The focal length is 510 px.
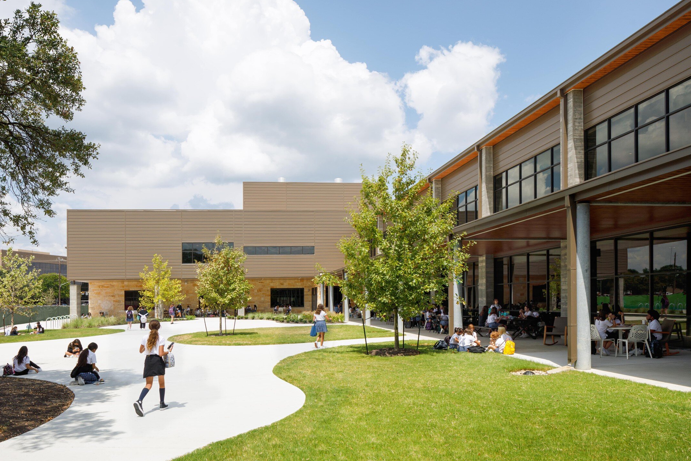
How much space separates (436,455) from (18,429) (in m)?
6.12

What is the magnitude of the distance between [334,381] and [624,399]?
5.54m

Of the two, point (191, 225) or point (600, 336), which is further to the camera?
point (191, 225)

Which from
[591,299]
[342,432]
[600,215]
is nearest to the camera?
[342,432]

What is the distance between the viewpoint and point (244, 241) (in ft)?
162

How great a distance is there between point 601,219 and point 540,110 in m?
5.42

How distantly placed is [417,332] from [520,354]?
10.7 metres

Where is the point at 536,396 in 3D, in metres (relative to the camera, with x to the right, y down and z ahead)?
(3.30, 2.86, 8.77)

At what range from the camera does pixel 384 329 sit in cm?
2712

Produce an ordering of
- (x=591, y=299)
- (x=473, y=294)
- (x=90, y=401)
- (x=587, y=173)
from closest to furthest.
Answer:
(x=90, y=401) → (x=587, y=173) → (x=591, y=299) → (x=473, y=294)

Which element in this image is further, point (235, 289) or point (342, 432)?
point (235, 289)

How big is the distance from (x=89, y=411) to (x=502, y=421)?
680 cm

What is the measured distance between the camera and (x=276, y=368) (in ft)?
43.2

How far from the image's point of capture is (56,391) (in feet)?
34.9

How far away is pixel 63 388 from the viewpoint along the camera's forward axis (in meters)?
11.0

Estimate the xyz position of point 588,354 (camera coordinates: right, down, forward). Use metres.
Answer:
(5.49, 2.80, 11.44)

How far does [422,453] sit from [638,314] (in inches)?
529

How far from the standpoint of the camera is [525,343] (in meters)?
17.9

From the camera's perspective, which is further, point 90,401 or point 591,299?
point 591,299

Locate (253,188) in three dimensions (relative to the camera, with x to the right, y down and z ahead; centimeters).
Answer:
(-994, -454, 5472)

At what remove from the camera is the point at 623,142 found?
14.8m

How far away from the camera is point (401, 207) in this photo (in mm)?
15507

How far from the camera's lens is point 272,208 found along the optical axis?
5500cm
